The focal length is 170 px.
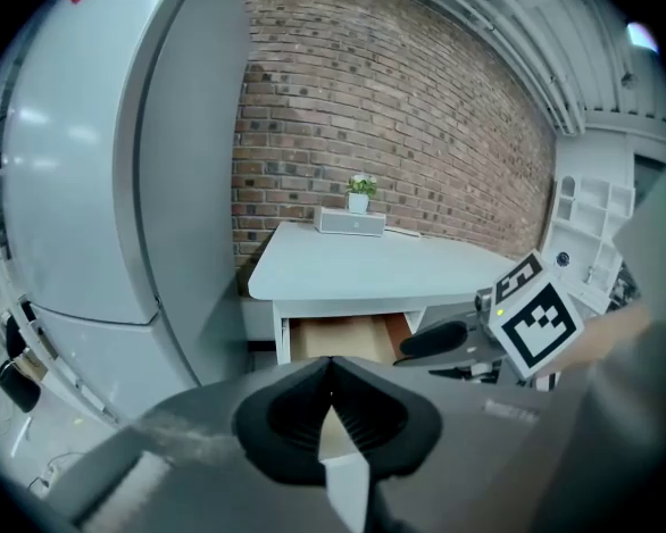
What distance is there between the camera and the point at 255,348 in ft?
3.010

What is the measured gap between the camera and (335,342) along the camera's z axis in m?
0.404

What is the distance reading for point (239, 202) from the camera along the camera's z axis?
638 millimetres

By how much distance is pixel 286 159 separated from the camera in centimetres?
61.9

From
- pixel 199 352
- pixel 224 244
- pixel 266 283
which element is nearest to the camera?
pixel 266 283

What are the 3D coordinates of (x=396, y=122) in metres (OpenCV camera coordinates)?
(0.301, -0.677, 0.642)

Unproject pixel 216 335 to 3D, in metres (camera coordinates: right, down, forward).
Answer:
(-0.350, 0.210, 0.433)

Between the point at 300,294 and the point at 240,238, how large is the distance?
0.633m

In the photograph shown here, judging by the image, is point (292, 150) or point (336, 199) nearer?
point (292, 150)

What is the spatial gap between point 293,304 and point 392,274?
18.1 cm

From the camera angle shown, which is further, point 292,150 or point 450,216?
point 450,216

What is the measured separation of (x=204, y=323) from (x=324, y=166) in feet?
2.327

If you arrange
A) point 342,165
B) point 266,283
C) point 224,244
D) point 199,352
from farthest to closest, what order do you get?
point 342,165, point 224,244, point 199,352, point 266,283

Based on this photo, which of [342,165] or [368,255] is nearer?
[368,255]

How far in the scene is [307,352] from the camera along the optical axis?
1.220 ft

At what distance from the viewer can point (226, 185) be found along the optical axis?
504 mm

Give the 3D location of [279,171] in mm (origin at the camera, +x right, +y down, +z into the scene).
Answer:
(-218, -393, 630)

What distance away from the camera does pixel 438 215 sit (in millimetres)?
888

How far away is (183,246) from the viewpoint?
0.271m

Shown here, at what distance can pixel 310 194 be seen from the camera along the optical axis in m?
0.699

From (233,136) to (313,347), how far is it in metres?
0.809

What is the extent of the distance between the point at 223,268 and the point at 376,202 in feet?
2.334

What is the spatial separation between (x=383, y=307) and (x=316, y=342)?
18.9cm
